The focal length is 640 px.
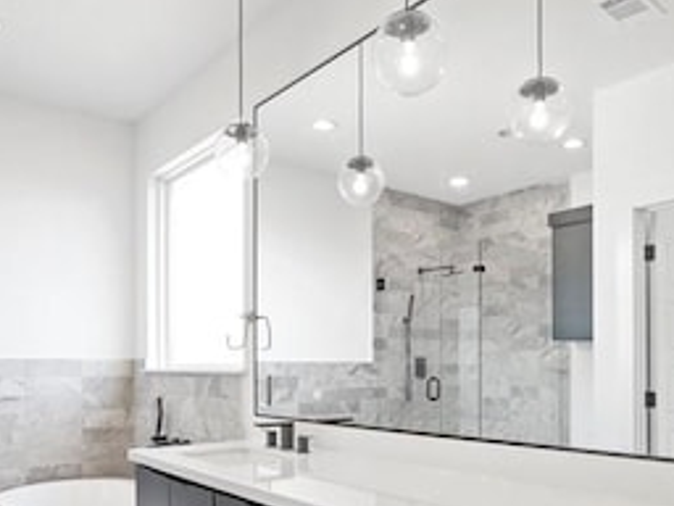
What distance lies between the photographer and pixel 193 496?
2.08 meters

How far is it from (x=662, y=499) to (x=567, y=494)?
238 millimetres

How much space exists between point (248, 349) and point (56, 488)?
1576mm

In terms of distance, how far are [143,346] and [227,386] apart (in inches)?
45.2

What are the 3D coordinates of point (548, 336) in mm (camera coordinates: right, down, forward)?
(586, 238, 1703)

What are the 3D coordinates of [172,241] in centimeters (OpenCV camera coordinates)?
(-99, -2, 405)

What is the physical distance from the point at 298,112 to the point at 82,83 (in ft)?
5.45

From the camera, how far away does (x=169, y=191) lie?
4.11 m

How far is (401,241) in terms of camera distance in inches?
90.6

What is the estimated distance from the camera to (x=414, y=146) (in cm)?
229

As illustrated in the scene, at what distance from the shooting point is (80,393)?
3.98 m

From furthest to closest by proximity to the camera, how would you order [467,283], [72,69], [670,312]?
[72,69] > [467,283] > [670,312]

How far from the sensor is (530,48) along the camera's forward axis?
1.86 m

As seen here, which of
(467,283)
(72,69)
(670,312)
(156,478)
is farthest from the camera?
(72,69)

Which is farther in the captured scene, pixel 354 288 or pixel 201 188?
pixel 201 188

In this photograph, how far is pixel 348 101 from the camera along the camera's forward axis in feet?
8.44

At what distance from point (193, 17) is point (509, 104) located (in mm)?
1802

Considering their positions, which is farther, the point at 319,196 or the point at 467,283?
the point at 319,196

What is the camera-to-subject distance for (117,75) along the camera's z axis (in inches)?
147

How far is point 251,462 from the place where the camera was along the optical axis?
233cm

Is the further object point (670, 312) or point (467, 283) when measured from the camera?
point (467, 283)

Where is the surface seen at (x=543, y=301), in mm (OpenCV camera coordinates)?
(575, 147, 1731)

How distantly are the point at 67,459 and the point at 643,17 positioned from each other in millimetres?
3758
